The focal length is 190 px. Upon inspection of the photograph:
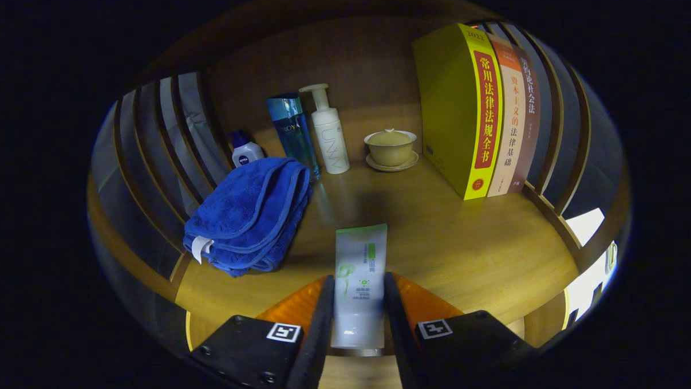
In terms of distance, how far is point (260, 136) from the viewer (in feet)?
1.067

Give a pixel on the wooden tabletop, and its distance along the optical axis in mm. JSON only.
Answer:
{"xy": [462, 244], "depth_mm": 157}

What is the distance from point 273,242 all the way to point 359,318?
11.7 cm

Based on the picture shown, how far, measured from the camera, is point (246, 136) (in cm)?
30.9

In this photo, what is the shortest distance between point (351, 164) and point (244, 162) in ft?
0.682

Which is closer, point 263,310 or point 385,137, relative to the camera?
point 263,310

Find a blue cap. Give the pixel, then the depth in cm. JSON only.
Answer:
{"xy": [240, 137], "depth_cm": 29.8}

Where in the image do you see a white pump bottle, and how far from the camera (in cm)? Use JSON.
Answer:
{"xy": [328, 131], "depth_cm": 28.2}

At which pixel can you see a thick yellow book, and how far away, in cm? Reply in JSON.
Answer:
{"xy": [455, 106], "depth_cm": 16.7}

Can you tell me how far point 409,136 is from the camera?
27.2cm

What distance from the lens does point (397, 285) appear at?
0.113 metres

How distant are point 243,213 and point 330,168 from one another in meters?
0.184

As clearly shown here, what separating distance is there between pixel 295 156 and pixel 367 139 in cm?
12.0

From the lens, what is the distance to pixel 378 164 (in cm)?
29.6

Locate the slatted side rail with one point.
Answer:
(158, 146)

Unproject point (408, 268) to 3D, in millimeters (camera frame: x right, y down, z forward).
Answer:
(57, 78, 153)

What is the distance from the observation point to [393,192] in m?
0.254

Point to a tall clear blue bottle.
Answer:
(293, 135)

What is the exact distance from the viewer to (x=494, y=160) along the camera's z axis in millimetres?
166

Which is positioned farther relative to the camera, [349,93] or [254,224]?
[349,93]

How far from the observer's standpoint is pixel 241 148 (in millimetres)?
306

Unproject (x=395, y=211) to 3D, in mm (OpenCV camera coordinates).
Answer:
(61, 24, 221)

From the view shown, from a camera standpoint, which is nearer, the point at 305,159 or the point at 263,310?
the point at 263,310
